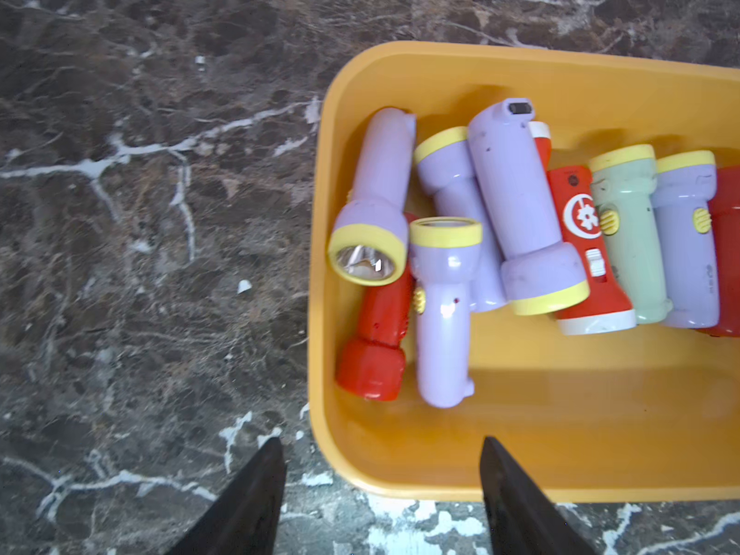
Compared with the jaws, the yellow-orange tray seen at (x=571, y=62) is off to the right.
The forward offset of the yellow-orange tray seen at (x=571, y=62) from the gripper's fingertips along the gripper's pointing direction is 6.4 in.
As shown by the wrist cam, the gripper reaches the yellow-orange tray seen at (x=571, y=62) in aim by moving up.
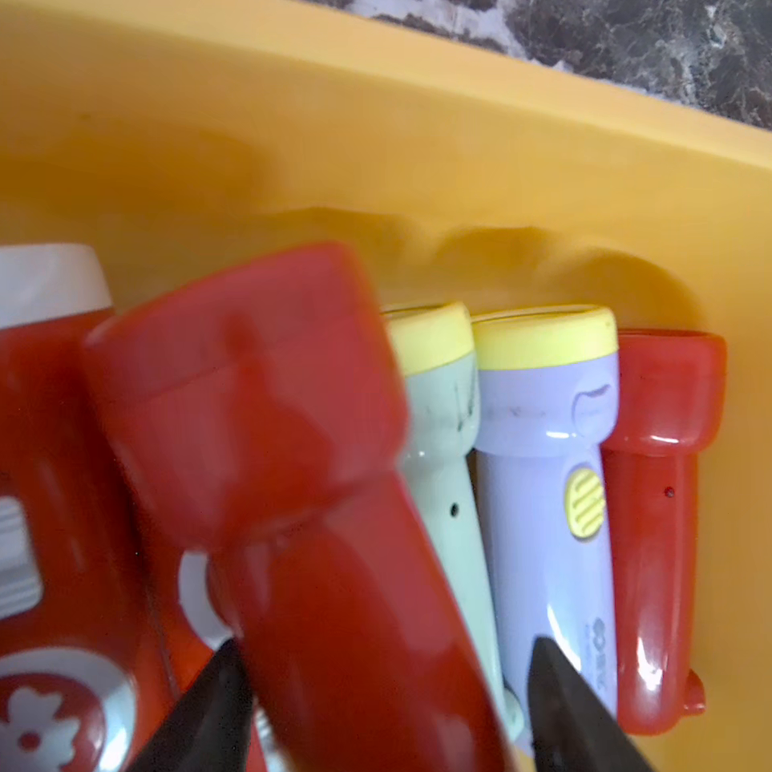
Compared with the jaws, the blurred red flashlight seen at (x=269, y=412) is off to the left.
As shown by the wrist cam, the gripper reaches the blurred red flashlight seen at (x=269, y=412) in aim by moving up.
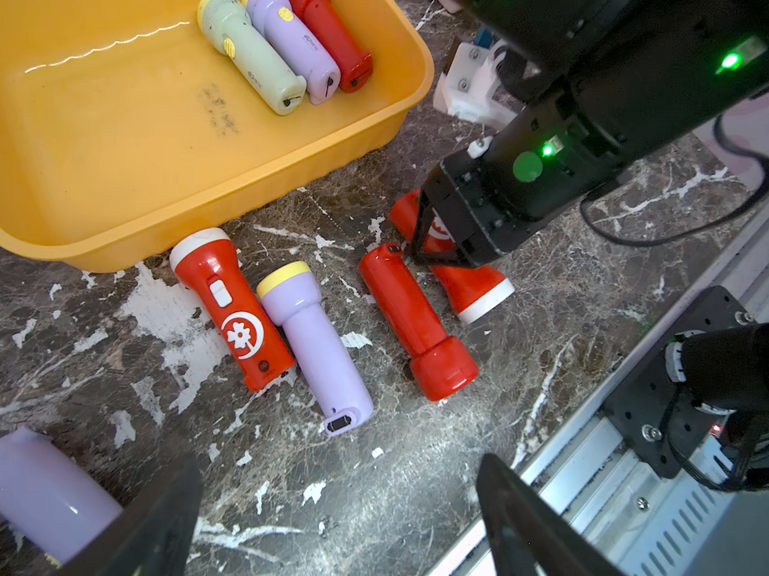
Compared with the jaws, the red white-labelled flashlight seen at (x=231, y=313) is off to the left.
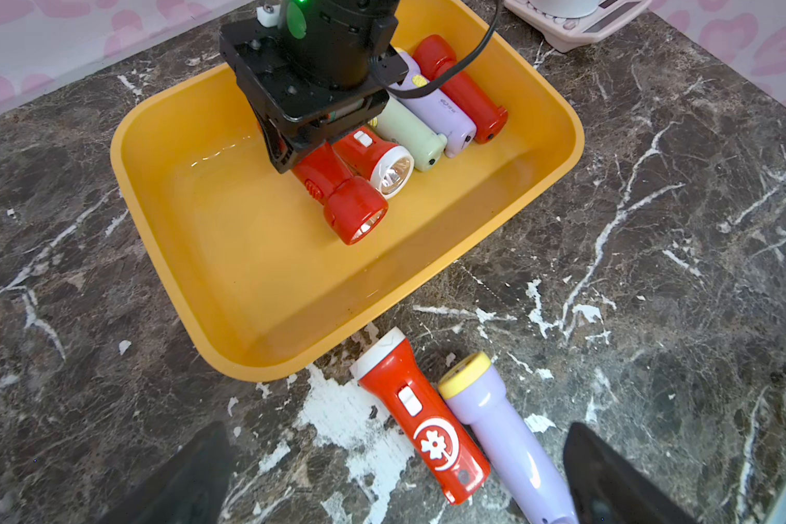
Compared with the jaws, the plain red flashlight seen at (x=346, y=203) is off to the left.
